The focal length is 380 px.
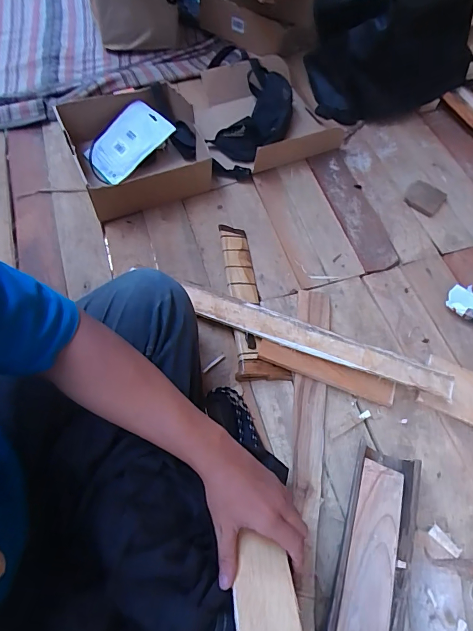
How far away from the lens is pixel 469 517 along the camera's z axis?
0.591 meters

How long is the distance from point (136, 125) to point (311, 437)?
0.783m

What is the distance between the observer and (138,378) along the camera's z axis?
0.409 metres

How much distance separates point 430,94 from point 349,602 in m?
1.153

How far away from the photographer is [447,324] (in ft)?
2.416

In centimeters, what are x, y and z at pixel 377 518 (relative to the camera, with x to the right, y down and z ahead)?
(19.7, 28.4, 53.8)

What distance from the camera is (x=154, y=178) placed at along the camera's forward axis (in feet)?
2.419

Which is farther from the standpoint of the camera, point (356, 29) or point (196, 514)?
point (356, 29)

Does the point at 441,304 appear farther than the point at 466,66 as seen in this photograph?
No

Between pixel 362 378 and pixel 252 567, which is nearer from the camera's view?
pixel 252 567

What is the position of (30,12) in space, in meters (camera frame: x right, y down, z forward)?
(-0.633, -0.930, 1.179)

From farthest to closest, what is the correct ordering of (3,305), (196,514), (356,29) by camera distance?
(356,29)
(196,514)
(3,305)

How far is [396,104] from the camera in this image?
1.062 metres

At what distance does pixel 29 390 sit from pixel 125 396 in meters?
0.119

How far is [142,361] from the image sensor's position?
425 mm

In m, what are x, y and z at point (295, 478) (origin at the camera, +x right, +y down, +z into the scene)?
(0.090, 0.249, 0.586)

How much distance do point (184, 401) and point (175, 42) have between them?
1.163 meters

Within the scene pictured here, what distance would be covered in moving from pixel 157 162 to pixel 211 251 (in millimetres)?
304

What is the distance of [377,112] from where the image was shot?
3.614 feet

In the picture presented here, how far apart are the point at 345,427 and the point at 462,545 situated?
0.748 ft

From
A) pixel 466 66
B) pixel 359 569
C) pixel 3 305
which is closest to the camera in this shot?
pixel 3 305

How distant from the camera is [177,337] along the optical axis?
1.575 feet

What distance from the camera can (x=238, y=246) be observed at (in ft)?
2.607
